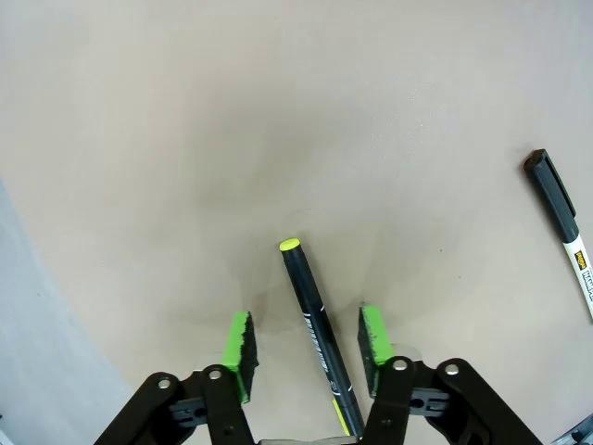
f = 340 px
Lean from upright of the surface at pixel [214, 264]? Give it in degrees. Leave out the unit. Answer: 90
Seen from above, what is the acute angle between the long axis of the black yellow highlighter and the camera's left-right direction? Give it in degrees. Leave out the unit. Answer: 72
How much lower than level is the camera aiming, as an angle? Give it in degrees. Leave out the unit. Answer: 75
